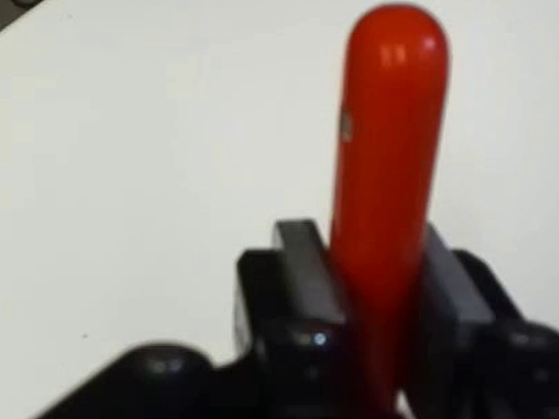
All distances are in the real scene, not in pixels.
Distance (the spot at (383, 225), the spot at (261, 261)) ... 23 mm
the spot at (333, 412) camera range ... 108 mm
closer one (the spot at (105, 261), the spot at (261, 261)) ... The spot at (261, 261)
